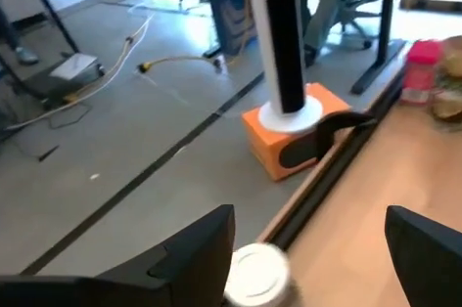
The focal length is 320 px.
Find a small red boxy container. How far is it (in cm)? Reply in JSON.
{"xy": [424, 53], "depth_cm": 42.6}
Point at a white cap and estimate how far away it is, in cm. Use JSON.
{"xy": [259, 278], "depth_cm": 20.5}
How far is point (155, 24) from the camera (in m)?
3.415
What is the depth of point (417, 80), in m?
0.443
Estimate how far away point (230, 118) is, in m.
2.017
